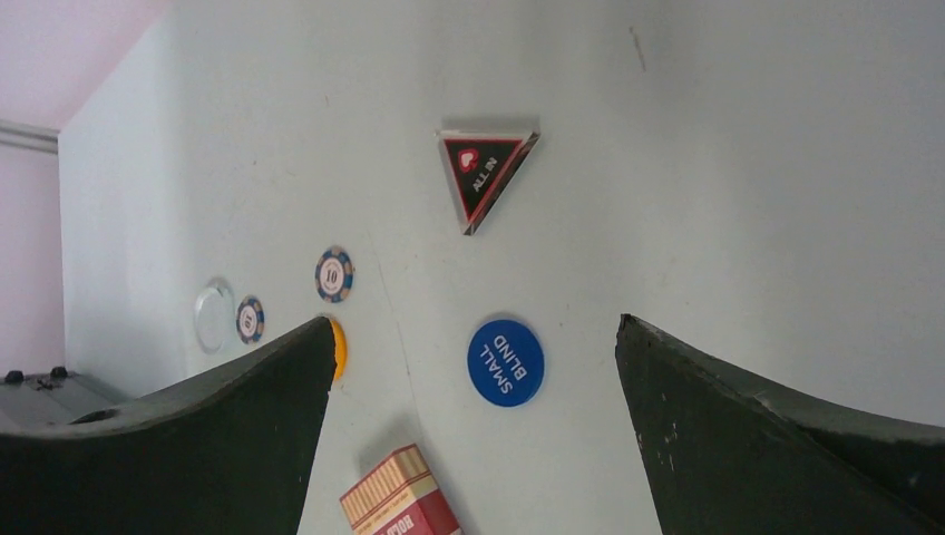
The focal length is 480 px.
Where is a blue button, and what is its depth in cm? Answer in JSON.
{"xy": [506, 357], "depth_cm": 26.9}
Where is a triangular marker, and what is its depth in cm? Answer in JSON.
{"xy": [484, 156], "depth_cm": 27.8}
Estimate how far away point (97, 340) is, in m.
0.626
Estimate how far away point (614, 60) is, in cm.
24.2
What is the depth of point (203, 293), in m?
0.467
